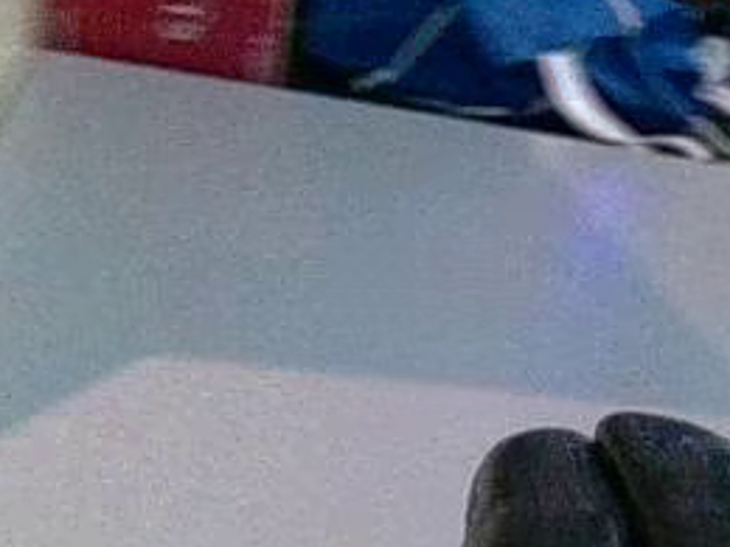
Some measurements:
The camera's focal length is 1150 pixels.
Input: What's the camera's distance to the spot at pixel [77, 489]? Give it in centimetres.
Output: ~30.9 cm
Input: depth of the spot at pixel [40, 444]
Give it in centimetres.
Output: ~32.7 cm
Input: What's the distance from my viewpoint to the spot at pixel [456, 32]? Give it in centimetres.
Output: ~87.7 cm
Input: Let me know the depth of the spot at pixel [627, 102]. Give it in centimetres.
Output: ~92.8 cm
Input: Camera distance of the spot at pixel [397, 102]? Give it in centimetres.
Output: ~90.2 cm
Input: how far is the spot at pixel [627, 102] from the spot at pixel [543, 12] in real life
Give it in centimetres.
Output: ~10.5 cm
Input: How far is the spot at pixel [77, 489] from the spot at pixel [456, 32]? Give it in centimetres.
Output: ~63.2 cm
